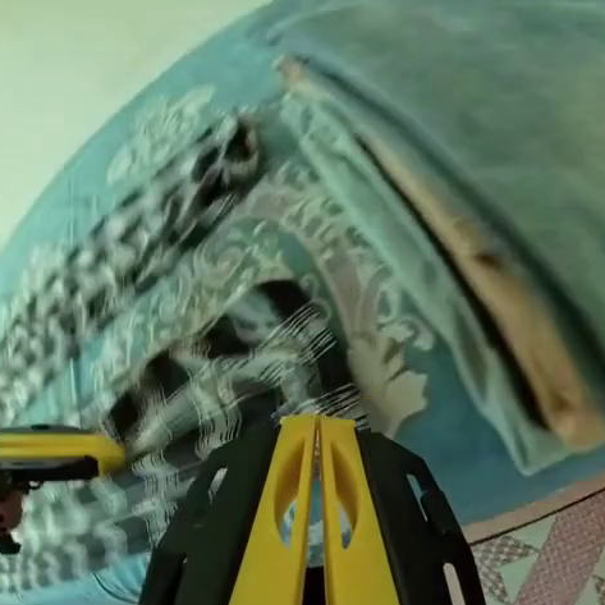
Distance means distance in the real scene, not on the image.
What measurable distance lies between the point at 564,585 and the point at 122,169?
1.067 m

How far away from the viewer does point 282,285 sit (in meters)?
0.273

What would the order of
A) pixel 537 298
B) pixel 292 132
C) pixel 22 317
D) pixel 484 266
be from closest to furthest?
pixel 537 298 → pixel 484 266 → pixel 292 132 → pixel 22 317

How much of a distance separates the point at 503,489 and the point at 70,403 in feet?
1.461

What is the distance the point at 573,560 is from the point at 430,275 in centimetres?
67.0

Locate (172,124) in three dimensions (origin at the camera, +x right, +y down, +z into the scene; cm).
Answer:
(-19.1, -28.2, 52.2)

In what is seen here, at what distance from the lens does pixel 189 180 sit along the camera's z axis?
40.7 centimetres

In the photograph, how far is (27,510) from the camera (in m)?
0.345

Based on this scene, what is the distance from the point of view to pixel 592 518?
1.483 ft

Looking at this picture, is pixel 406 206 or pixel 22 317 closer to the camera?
pixel 406 206

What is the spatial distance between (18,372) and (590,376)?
0.682m

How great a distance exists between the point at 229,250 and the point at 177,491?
20.8cm

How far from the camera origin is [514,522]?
50.9 centimetres

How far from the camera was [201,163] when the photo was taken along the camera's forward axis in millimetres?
400

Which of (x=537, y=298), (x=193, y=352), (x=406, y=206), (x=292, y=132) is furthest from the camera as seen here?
(x=292, y=132)

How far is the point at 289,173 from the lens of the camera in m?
0.332

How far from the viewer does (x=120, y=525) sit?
254mm

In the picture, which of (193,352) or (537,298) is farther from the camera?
(193,352)

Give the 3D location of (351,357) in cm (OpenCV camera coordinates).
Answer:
(3.0, 3.4, 22.5)

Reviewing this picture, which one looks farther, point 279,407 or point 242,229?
point 242,229

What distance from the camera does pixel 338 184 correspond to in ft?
0.920

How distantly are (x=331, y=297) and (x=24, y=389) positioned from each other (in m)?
0.499

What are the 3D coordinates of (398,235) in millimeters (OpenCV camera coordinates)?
(60, -45, 234)
